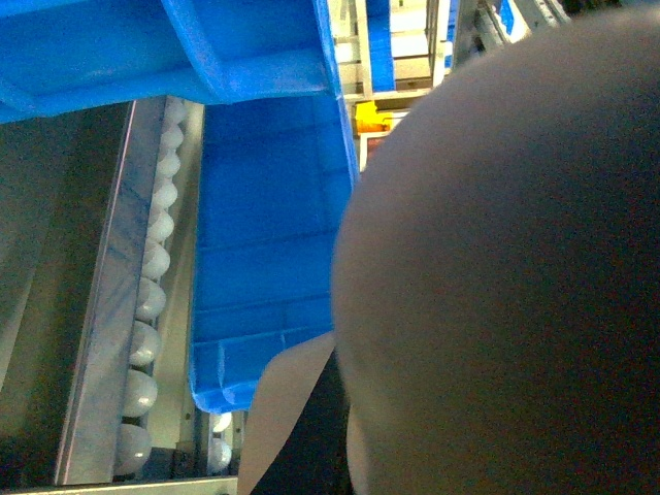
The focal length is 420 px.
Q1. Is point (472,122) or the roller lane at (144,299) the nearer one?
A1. point (472,122)

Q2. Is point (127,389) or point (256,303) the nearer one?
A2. point (127,389)

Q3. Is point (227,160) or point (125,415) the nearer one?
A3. point (125,415)

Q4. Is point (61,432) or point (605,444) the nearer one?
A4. point (605,444)

